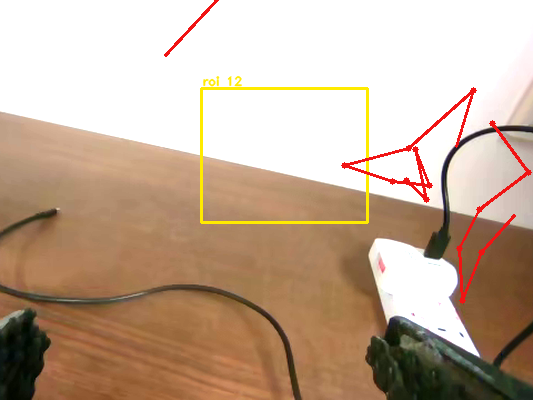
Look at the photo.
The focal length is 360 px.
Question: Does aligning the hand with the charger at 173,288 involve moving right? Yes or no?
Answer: no

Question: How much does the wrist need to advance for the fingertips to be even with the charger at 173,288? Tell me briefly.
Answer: About 206 mm, forward only.

